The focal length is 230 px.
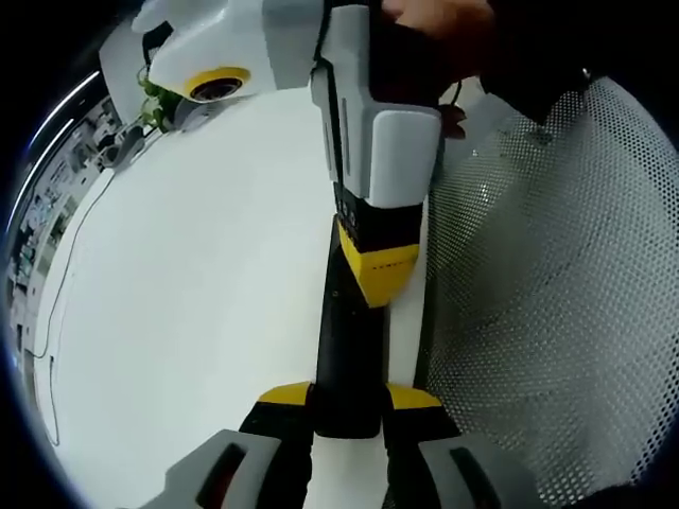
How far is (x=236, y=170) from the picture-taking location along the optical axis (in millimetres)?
221

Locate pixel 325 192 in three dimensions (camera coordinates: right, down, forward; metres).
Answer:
(-0.023, -0.071, 0.193)

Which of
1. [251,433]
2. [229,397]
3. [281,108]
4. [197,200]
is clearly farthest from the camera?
[281,108]

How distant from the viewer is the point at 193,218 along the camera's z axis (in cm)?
18.9

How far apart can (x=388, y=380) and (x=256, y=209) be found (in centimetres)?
17.7

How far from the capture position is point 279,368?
12.7 centimetres

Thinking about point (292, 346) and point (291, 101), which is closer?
point (292, 346)

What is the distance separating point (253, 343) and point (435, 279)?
133 millimetres

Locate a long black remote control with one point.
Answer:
(348, 350)

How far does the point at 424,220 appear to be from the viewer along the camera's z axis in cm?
17.7

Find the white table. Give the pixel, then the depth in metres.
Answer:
(191, 276), 0.158 metres

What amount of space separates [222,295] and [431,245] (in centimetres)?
16.4

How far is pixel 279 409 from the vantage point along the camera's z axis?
7.1 cm

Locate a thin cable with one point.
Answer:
(48, 350)

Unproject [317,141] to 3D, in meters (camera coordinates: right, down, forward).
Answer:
(-0.040, -0.159, 0.239)

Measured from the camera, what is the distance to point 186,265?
163 mm

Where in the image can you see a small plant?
(159, 95)

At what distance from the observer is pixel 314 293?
151 millimetres

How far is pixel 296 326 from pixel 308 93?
0.442m

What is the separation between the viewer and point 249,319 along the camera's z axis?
0.142 meters

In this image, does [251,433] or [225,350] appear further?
[225,350]
